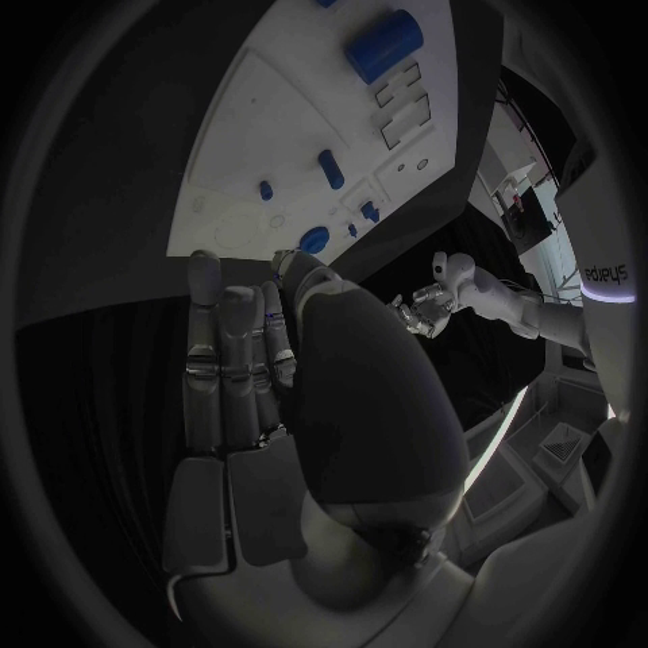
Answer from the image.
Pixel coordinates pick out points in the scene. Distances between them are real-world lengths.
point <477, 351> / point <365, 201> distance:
1339 millimeters.
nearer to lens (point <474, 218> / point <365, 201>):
Point <365, 201>.
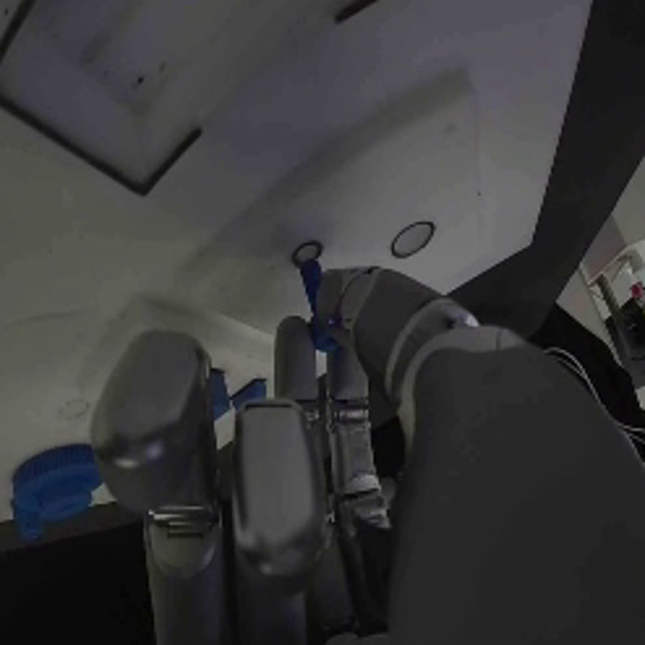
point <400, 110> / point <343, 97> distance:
19 millimeters.
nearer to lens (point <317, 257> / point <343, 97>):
Point <343, 97>.
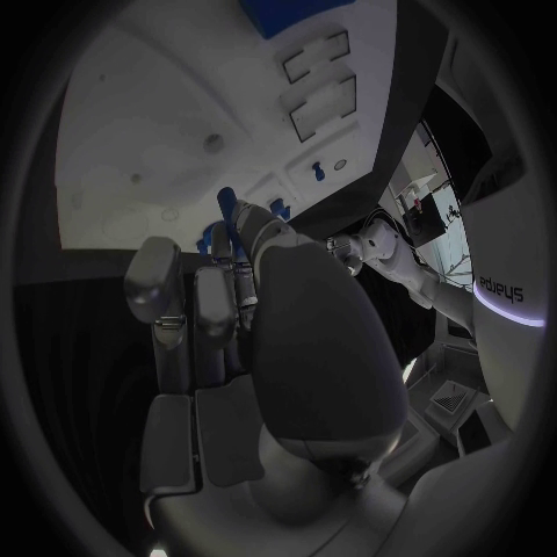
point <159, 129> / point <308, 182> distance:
217 millimeters.
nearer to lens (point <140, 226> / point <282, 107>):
Point <282, 107>.
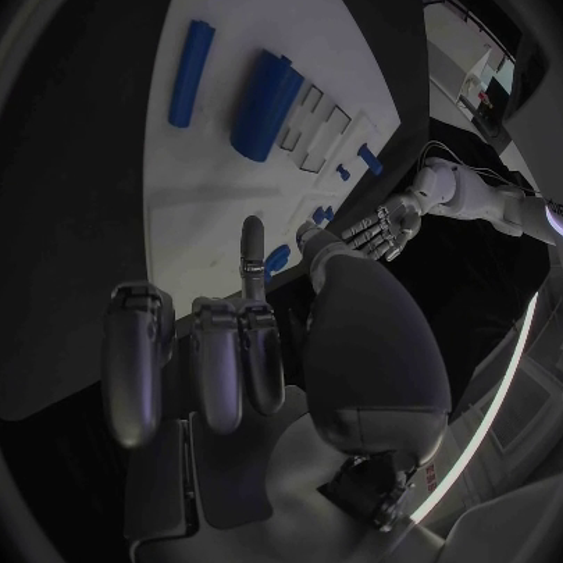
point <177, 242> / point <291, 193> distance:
154 millimeters.
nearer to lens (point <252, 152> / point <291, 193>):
Point <252, 152>.
